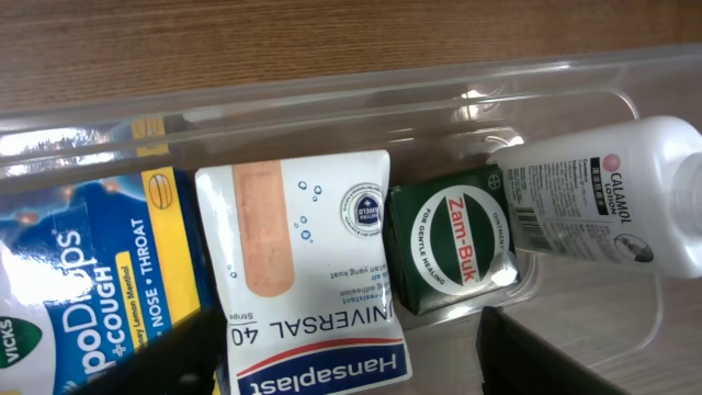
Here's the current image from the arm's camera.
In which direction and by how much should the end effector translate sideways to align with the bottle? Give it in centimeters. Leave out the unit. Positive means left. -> -9.8
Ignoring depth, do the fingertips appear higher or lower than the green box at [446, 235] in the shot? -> lower
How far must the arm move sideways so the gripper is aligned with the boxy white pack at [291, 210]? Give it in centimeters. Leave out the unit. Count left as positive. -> 2.4
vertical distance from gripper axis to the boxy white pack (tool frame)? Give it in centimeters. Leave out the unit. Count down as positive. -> -0.3
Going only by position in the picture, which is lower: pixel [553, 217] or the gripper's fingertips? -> the gripper's fingertips
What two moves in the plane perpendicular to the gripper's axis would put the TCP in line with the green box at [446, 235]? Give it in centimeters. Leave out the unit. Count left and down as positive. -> -4.8, 2.2
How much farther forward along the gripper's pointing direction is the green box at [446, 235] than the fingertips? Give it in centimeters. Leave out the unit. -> 8.1
